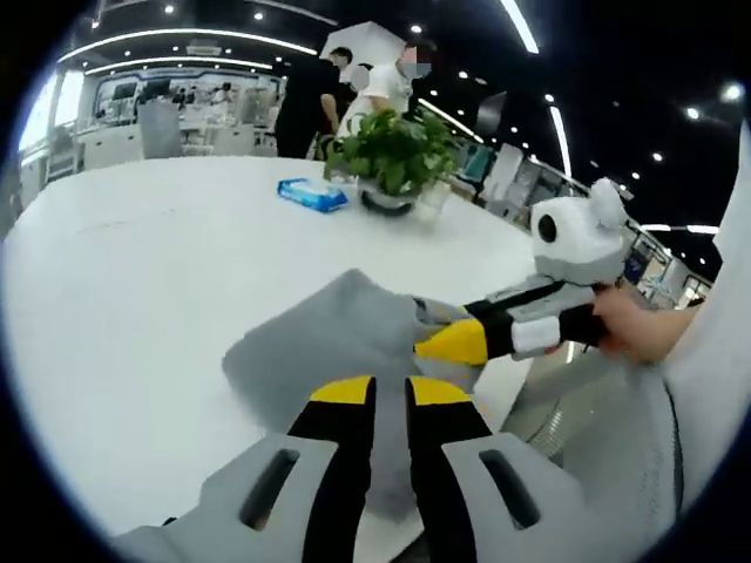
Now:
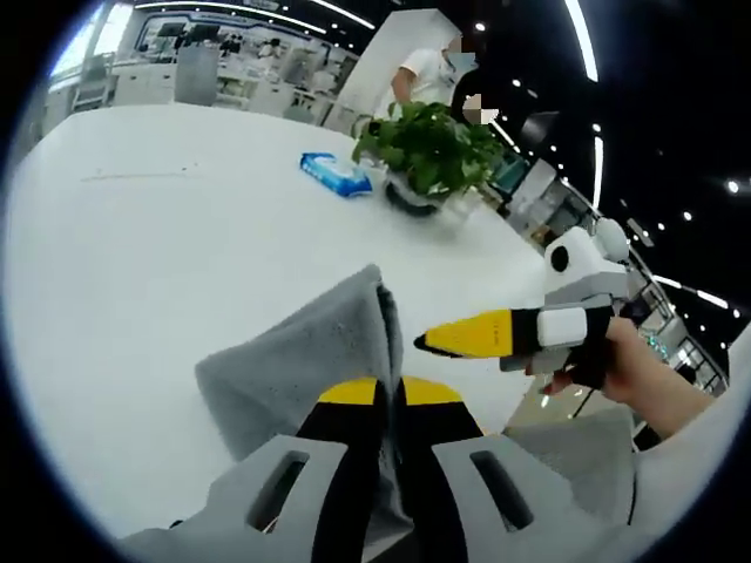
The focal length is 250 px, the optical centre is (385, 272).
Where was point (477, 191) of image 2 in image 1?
[444, 183]
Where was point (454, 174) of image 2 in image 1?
[418, 168]
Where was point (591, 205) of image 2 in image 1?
[565, 175]
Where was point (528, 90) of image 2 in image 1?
[476, 79]
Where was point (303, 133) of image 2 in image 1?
[273, 166]
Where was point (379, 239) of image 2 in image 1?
[364, 242]
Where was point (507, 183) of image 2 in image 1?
[476, 173]
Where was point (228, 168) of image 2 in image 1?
[212, 206]
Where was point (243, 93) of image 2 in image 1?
[206, 141]
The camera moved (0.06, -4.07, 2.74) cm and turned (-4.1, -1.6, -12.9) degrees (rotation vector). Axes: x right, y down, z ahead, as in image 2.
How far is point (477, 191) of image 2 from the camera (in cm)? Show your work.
In image 1: (444, 183)
Lens distortion: too large to triangulate
Depth: about 60.6 cm
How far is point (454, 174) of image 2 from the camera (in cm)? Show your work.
In image 1: (418, 168)
Lens distortion: too large to triangulate
Depth: about 51.4 cm
